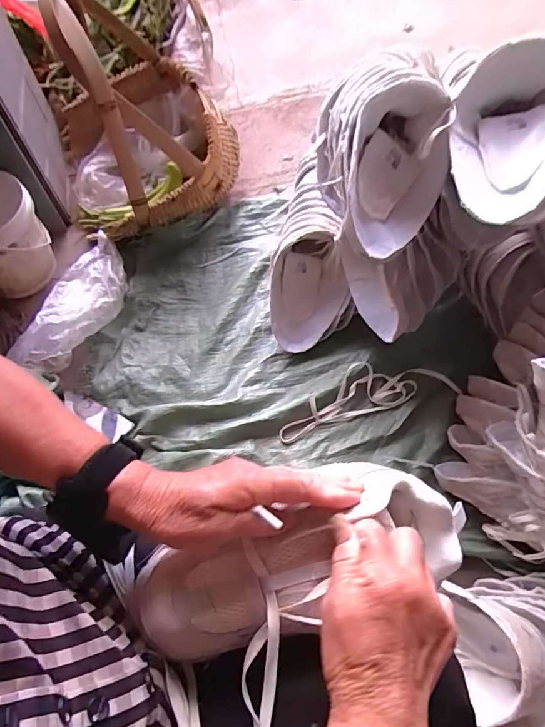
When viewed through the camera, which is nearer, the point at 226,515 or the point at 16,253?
the point at 226,515

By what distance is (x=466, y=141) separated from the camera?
0.618 m

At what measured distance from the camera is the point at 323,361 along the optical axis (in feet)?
2.833

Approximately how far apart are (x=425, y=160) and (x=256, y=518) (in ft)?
1.897

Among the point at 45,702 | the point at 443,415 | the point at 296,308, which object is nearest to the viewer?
the point at 45,702

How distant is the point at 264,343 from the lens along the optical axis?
895 millimetres

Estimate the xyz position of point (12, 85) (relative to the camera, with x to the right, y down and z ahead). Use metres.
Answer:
(-0.529, -0.551, 0.932)

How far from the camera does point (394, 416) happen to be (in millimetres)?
809

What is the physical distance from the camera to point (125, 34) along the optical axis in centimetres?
97.0

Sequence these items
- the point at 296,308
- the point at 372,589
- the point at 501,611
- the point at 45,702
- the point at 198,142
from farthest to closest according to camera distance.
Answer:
the point at 198,142
the point at 296,308
the point at 501,611
the point at 372,589
the point at 45,702

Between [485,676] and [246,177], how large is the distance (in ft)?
3.742

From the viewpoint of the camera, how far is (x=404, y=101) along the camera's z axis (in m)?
0.626

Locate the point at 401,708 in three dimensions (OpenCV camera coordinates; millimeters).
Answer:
(69, 185, 210)

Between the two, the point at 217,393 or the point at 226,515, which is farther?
the point at 217,393

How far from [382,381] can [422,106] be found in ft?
1.411

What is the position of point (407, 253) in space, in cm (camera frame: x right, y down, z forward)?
(22.7, -17.9, 76.8)

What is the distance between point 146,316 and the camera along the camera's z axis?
92.6cm

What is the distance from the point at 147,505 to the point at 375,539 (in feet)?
0.498

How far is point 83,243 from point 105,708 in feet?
3.278

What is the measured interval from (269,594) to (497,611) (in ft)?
1.286

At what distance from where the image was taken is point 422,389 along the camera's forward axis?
2.715 feet

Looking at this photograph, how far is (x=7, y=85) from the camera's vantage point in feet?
3.014

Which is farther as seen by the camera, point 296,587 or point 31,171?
point 31,171
